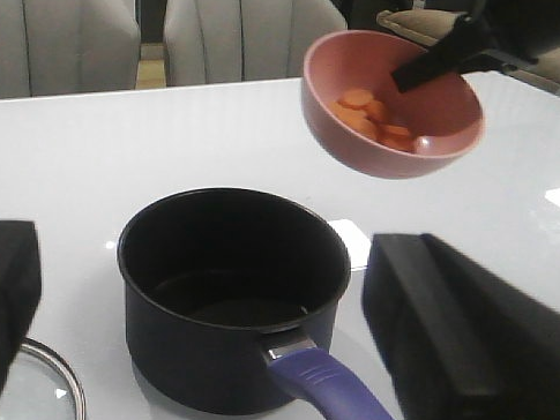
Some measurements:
- Let's figure out how wide the bowl at (441,113) is. (Unit: inches) Round it.
- It measures about 5 inches.
- What distance is there between the lid at (40,402) and the bowl at (441,113)? (Unit: inches) Round it.
- Just about 14 inches.
- The pot at (236,275) is how far from the camera? (Unit: inches) Round it.
- 20 inches.
- How far from the camera would you say the lid at (40,402) is? (Unit: inches) Round it.
- It's roughly 15 inches from the lens.
